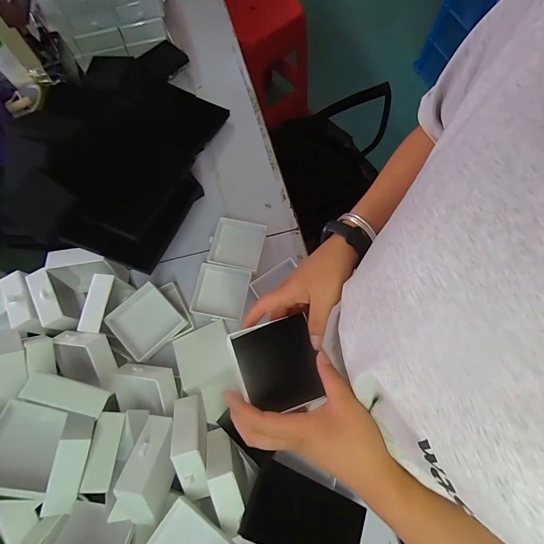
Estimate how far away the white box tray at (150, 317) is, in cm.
48.1
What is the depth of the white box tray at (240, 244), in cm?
55.7
